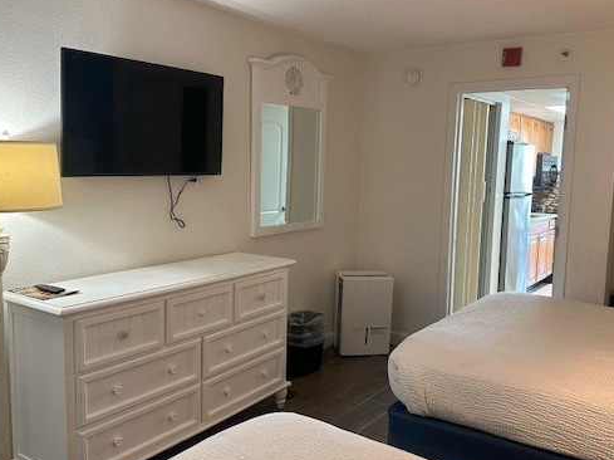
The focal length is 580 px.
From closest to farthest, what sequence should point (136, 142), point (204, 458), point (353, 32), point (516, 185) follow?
point (204, 458), point (136, 142), point (353, 32), point (516, 185)

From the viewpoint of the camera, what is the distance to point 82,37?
8.88 feet

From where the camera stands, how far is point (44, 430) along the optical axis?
7.78 feet

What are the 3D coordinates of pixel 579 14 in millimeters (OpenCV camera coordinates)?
(1574, -1244, 3300)

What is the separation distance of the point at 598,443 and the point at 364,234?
298cm

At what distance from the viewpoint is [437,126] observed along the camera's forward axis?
14.2 feet

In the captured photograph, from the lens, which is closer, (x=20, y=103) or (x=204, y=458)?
(x=204, y=458)

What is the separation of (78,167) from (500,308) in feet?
7.31

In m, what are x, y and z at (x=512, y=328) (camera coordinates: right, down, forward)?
(0.98, 0.47, 2.72)

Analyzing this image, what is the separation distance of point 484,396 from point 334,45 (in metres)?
2.98

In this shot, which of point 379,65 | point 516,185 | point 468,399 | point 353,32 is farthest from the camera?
point 516,185

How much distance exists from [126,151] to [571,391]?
2.22m

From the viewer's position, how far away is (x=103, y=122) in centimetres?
273

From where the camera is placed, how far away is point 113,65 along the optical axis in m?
2.73

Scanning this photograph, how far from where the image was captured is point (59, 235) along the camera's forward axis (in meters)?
2.68

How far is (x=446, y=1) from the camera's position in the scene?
3111 mm

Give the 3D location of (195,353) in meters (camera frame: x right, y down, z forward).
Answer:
(-0.53, 0.59, 2.78)

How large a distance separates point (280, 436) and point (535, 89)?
325 centimetres

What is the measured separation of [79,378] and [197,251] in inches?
48.3

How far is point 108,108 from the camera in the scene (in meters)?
2.74

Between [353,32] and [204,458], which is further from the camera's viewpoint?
[353,32]

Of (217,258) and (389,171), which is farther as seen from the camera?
(389,171)

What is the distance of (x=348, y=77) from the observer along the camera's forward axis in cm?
450
